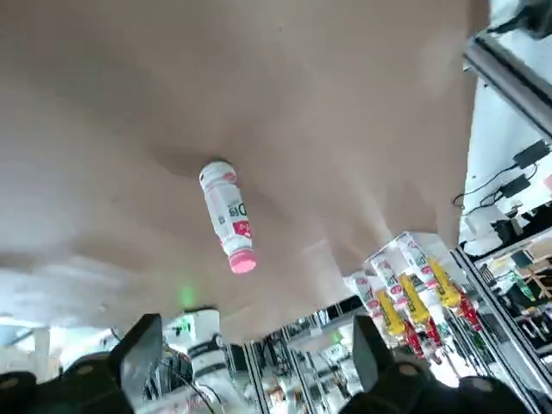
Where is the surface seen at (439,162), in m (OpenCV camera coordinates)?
(0.417, -0.127, 0.857)

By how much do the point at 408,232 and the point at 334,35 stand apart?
87.9cm

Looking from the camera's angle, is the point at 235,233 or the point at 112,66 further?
the point at 235,233

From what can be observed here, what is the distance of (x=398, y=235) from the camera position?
118.8cm

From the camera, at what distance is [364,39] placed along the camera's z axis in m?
0.488

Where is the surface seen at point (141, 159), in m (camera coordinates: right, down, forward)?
(-0.220, -0.084, 0.541)

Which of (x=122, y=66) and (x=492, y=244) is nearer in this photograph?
(x=122, y=66)

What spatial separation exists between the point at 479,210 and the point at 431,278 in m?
0.346

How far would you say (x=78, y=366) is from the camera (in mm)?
96

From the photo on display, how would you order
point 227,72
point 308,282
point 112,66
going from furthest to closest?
point 308,282 → point 227,72 → point 112,66

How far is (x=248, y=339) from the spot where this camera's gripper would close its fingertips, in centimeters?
169.6

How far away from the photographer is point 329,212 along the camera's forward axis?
88.6cm

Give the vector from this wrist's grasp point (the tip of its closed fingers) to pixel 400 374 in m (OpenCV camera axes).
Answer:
(0.043, -0.004, -0.062)

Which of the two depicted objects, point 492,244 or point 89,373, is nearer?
point 89,373

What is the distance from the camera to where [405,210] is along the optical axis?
1038 mm

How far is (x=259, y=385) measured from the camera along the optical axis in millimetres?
1687

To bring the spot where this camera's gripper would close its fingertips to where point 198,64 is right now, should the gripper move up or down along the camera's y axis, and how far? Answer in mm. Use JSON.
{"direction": "up", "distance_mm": 246}

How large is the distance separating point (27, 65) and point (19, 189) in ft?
0.718

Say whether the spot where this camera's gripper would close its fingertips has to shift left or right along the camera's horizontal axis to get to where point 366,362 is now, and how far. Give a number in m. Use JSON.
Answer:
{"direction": "right", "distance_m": 0.039}

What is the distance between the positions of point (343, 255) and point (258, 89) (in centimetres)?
80.0

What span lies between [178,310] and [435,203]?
35.65 inches

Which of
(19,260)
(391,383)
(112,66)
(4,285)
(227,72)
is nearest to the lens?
(391,383)

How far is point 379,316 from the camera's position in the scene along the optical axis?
1285 millimetres

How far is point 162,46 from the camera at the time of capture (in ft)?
1.335

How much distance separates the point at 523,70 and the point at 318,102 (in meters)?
0.317

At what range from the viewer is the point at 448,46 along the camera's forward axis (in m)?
0.549

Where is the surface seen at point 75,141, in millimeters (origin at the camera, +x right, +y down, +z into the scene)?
(-289, -101, 475)
